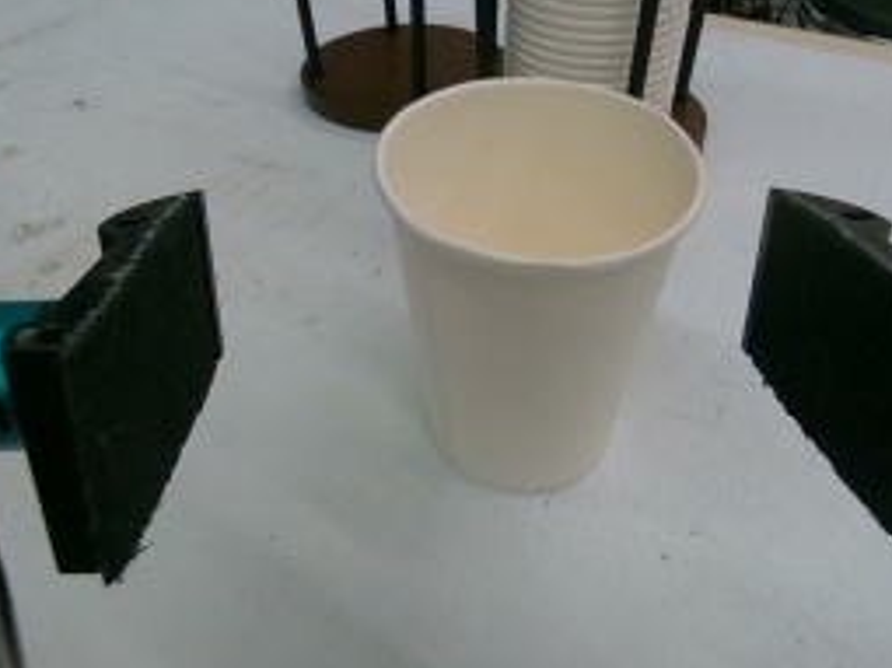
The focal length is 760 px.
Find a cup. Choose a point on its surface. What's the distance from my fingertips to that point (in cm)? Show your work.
Where the fingertips would meet: at (482, 323), depth: about 11.2 cm
Cup: at (540, 173), depth: about 20.6 cm
Ahead = object depth - fingertip depth = 20.6 - 11.2 = 9.4 cm
Right of the fingertips: about 2.3 cm
Down from the fingertips: about -3.5 cm
Distance = sqrt(ahead^2 + right^2 + down^2) = sqrt(9.4^2 + 2.3^2 + (-3.5)^2) = 10.3 cm
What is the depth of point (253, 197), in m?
0.323
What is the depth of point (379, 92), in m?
0.370
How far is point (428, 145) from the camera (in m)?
0.194
